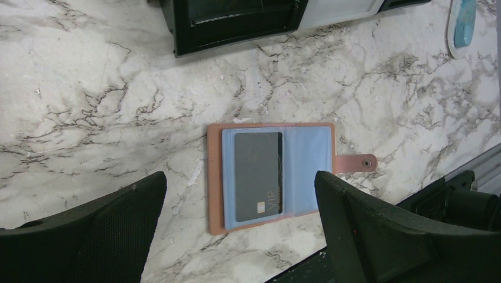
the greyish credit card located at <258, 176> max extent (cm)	8
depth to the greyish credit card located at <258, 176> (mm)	253
